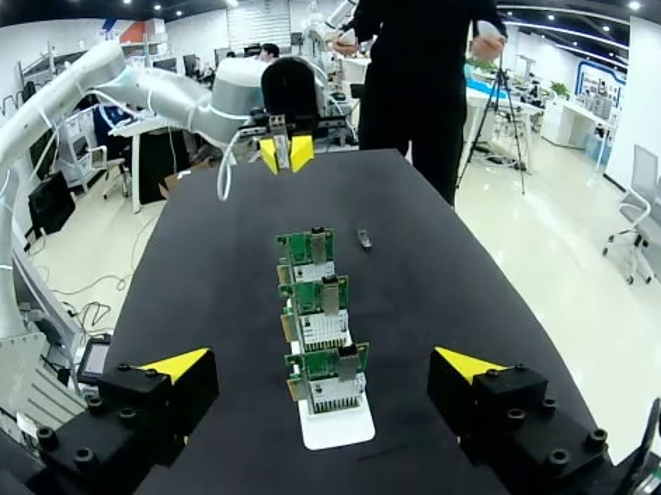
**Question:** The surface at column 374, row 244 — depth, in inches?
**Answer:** Around 21.0 in.

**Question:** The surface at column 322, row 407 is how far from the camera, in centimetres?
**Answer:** It's about 27.8 cm away.

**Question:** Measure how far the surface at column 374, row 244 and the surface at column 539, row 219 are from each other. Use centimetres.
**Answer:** About 209.9 cm apart.

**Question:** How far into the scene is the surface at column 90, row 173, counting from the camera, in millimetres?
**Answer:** 2729 mm from the camera.

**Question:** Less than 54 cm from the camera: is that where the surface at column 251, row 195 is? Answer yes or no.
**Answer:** no

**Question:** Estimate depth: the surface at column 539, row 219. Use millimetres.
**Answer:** Approximately 1914 mm.

